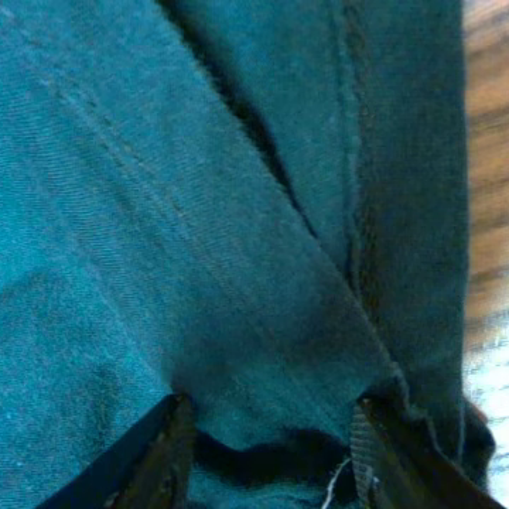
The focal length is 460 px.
Reaching the cloth at 143,212 means the fingers travel 0.02 meters left, 0.04 meters up and 0.01 meters forward.
